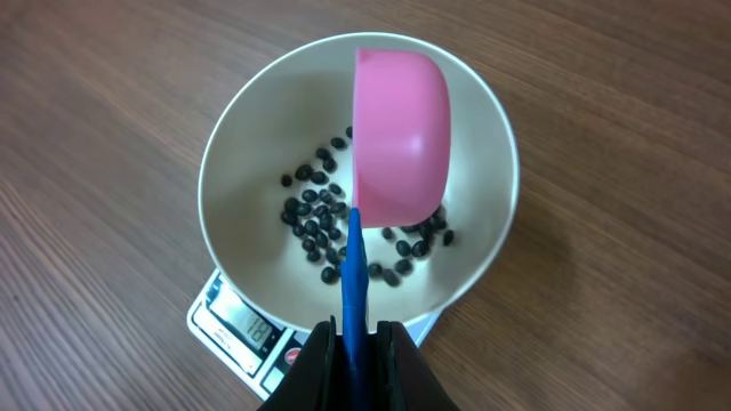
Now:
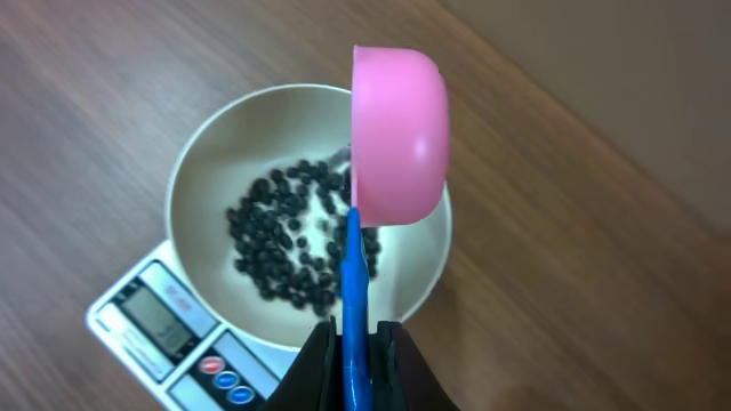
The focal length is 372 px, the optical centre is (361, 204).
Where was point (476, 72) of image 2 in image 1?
out of view
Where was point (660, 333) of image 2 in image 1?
out of view
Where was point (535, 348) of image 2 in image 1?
[702, 298]
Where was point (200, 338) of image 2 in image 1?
[281, 331]
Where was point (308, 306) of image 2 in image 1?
[378, 280]
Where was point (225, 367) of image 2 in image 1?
hidden
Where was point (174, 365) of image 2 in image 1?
[262, 359]
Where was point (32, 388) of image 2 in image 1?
[162, 386]
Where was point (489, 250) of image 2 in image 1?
[605, 180]
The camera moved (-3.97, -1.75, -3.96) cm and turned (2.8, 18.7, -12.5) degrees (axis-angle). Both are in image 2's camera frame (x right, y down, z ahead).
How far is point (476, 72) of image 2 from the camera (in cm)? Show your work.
Match in image 1: out of view, so can't triangulate
Estimated depth ≈ 41.8 cm
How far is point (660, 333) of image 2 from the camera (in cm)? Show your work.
Match in image 1: out of view, so can't triangulate
Estimated depth ≈ 35.3 cm
